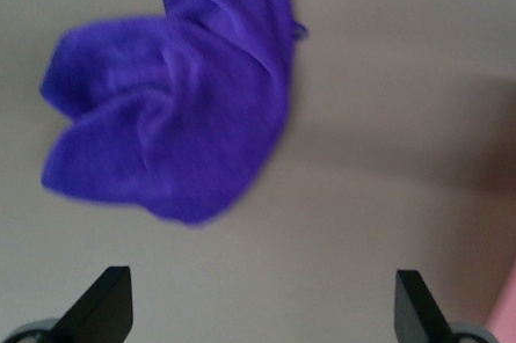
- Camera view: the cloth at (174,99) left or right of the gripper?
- From what I can see, left.
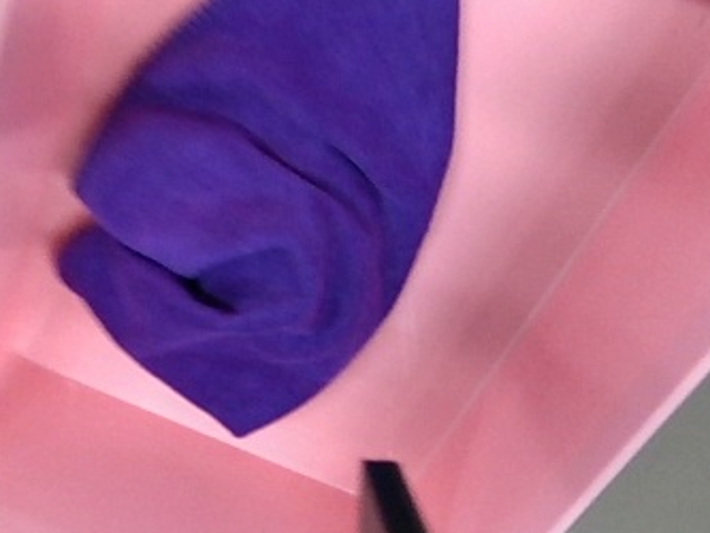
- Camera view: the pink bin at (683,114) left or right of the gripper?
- From what I can see, right.
